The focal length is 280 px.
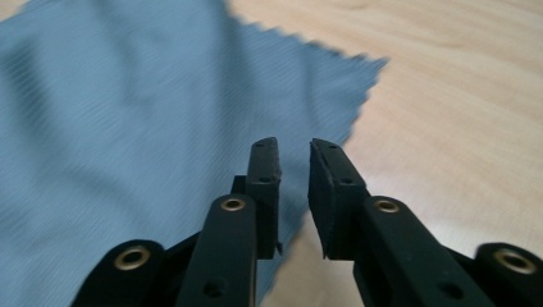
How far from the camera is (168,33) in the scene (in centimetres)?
17.9

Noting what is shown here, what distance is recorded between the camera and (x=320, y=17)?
0.182m

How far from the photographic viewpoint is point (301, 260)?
0.118 meters

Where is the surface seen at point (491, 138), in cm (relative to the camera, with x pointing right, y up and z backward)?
(11.2, 0.7, -14.1)

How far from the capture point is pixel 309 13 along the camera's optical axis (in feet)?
0.604

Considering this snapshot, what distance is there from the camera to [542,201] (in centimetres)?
12.6

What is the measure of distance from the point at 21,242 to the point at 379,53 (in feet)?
0.683

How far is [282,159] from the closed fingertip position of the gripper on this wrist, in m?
0.023

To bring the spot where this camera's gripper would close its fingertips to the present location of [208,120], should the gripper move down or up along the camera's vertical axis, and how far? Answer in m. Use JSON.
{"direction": "up", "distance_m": 0.024}

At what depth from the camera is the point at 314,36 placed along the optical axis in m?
0.175

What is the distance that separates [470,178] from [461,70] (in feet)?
0.224

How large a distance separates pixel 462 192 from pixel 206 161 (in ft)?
0.402

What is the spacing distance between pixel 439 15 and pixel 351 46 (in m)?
0.067

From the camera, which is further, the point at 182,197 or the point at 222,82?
the point at 222,82

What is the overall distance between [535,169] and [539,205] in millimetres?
18

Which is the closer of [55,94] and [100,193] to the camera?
[100,193]

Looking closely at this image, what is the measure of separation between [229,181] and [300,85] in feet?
0.224

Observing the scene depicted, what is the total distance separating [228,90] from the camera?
158mm

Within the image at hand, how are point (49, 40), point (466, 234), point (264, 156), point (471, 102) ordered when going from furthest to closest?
point (49, 40) > point (471, 102) > point (466, 234) > point (264, 156)

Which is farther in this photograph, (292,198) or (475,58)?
(475,58)

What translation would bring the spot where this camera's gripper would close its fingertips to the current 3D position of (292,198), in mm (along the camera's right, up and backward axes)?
(1, -13, -10)

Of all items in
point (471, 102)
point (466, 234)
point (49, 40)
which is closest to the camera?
point (466, 234)

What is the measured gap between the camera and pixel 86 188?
13.4 centimetres

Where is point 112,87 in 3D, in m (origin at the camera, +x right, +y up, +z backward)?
(-0.092, 0.038, -0.161)

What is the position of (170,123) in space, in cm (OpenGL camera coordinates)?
(-5.4, 1.6, -14.9)

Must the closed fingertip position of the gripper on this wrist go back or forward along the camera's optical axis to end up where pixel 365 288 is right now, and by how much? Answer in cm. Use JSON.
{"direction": "back", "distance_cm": 4.3}

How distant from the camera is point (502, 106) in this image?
0.149 meters
